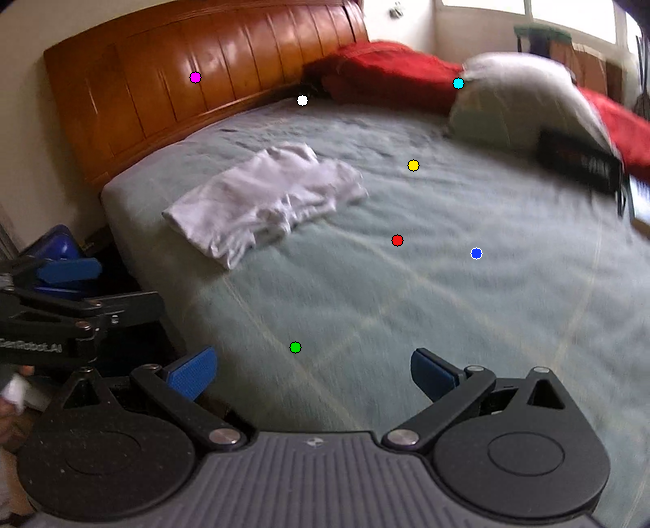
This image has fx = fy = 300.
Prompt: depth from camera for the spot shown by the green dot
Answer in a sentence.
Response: The depth at the spot shown by the green dot is 25.8 centimeters.

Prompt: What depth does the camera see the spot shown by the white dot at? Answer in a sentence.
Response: From the lens, the spot shown by the white dot is about 104.7 centimeters away.

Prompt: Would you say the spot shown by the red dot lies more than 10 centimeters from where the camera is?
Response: Yes.

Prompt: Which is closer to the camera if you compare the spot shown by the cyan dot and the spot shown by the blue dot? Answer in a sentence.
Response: For the spot shown by the cyan dot versus the spot shown by the blue dot, closer to the camera is the spot shown by the blue dot.

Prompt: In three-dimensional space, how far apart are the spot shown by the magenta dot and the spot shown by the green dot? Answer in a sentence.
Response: The real-world distance between the spot shown by the magenta dot and the spot shown by the green dot is approximately 105.2 centimeters.

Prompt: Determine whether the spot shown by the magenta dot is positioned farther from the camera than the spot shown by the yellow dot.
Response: Yes.

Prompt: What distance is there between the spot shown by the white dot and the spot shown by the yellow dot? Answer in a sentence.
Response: In the real scene, the spot shown by the white dot and the spot shown by the yellow dot are separated by 78.3 centimeters, point to point.

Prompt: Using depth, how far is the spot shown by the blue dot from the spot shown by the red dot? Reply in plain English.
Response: Straight-line distance, the spot shown by the blue dot to the spot shown by the red dot: 9.5 centimeters.

